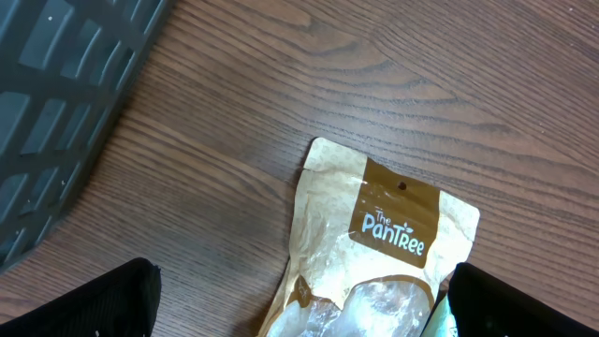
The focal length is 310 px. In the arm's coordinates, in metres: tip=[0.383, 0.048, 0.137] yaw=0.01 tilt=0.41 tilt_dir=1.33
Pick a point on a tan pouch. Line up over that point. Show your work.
Tan pouch: at (384, 230)
Where the gripper would land: (279, 201)
Error right in the picture ≈ 0.074 m
Error up in the picture ≈ -0.016 m
Picture right, in the arm's axes = (cos(yaw), sin(yaw)) = (cos(0.01), sin(0.01)) = (1.000, 0.010)
Picture up, in the arm's axes = (-sin(yaw), cos(yaw)) = (-0.010, 1.000)
Move = error right × picture right + error up × picture up = 0.074 × (1.000, 0.010) + (-0.016) × (-0.010, 1.000) = (0.074, -0.015) m
Target = tip + move = (0.383, 0.048) + (0.074, -0.015) = (0.457, 0.033) m
Distance to move = √(0.074² + (-0.015)²) = 0.076 m
Lined up already (within 0.02 m)? 0.076 ≥ 0.02, so no
